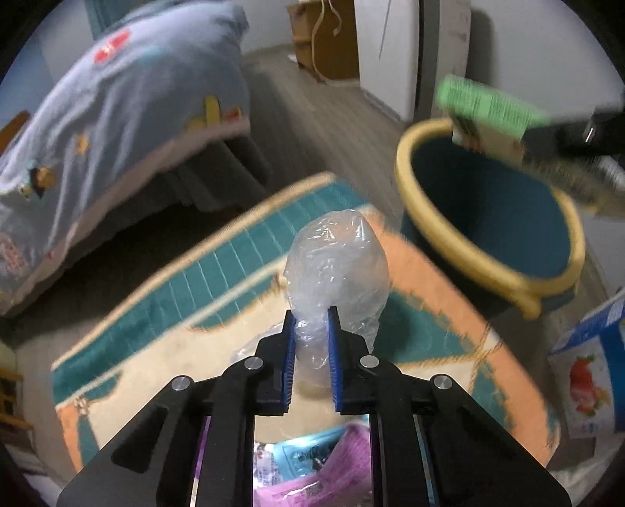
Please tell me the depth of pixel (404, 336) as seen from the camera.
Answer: 16.3 cm
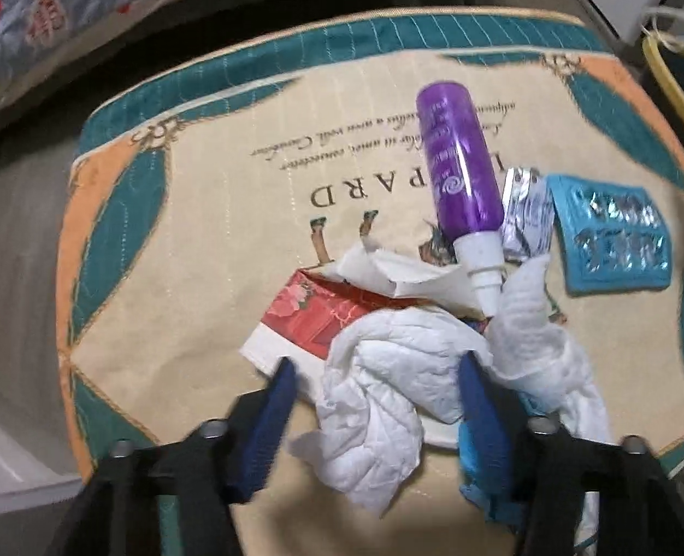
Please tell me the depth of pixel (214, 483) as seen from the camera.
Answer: 5.9 cm
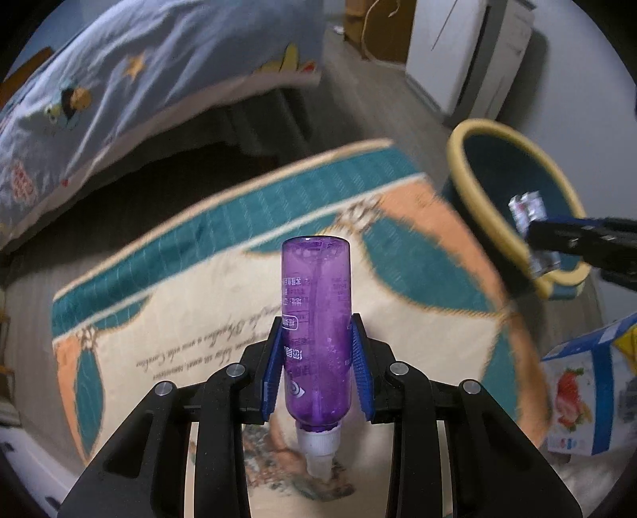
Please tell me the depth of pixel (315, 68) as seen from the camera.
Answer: 24.1 cm
